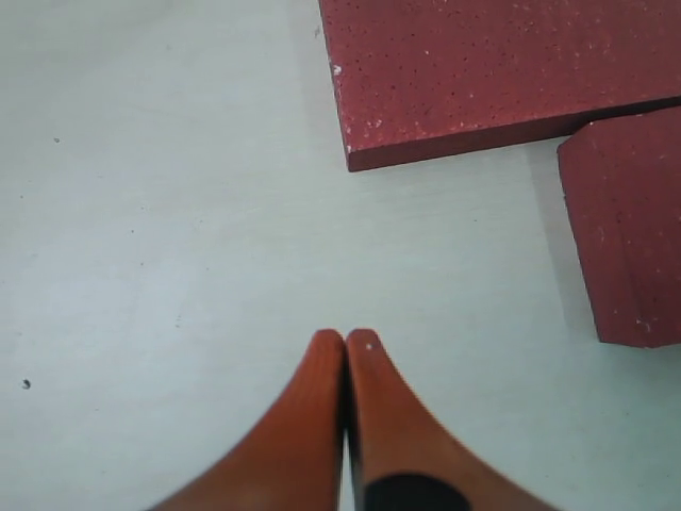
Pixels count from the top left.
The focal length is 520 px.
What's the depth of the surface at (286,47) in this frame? About 0.333 m
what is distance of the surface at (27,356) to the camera About 0.311 m
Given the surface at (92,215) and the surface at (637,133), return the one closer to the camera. The surface at (637,133)
